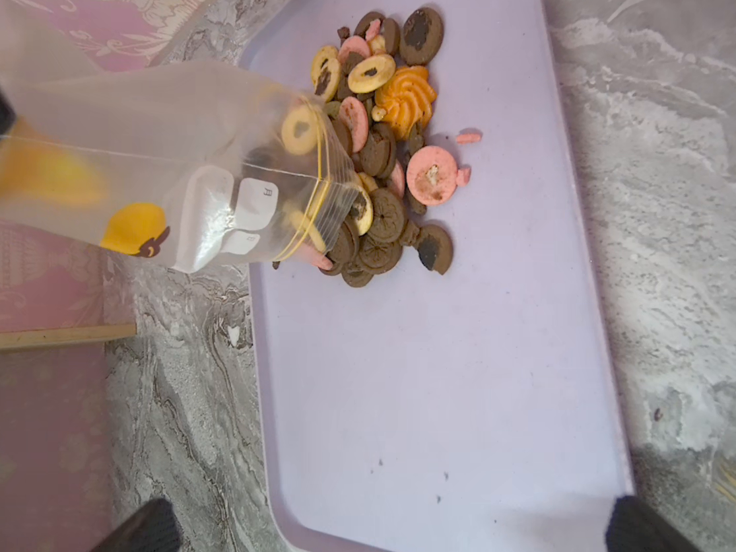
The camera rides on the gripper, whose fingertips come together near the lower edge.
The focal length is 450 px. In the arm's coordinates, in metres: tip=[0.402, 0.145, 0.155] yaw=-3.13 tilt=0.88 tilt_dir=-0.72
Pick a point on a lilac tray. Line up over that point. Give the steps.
Lilac tray: at (449, 474)
Spot straight below the gripper: (596, 413)
Error right in the image ~ -0.081 m
Error up in the image ~ -0.044 m
Image right, in the arm's axes = (cos(yaw), sin(yaw)) = (cos(-3.13), sin(-3.13)) = (-1.000, -0.012)
Image up, in the arm's axes = (-sin(yaw), cos(yaw)) = (0.012, -1.000)
Move = error right * image right + error up * image up = -0.081 * (-1.000, -0.012) + (-0.044) * (0.012, -1.000) = (0.080, 0.045) m
New position = tip + move = (0.402, 0.145) + (0.080, 0.045) = (0.482, 0.190) m
Distance to move = sqrt(0.080**2 + 0.045**2) = 0.092 m
Lined up before moving (within 0.02 m)? 0.092 >= 0.02, so no
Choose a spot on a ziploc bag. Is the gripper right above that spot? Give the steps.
Ziploc bag: at (189, 166)
Spot straight below the gripper: (596, 413)
Error right in the image ~ -0.110 m
Error up in the image ~ 0.095 m
Image right, in the arm's axes = (cos(yaw), sin(yaw)) = (cos(-3.13), sin(-3.13)) = (-1.000, -0.012)
Image up, in the arm's axes = (-sin(yaw), cos(yaw)) = (0.012, -1.000)
Move = error right * image right + error up * image up = -0.110 * (-1.000, -0.012) + 0.095 * (0.012, -1.000) = (0.111, -0.094) m
New position = tip + move = (0.402, 0.145) + (0.111, -0.094) = (0.513, 0.051) m
Distance to move = sqrt(0.111**2 + (-0.094)**2) = 0.145 m
Lined up (within 0.02 m)? 0.145 >= 0.02, so no
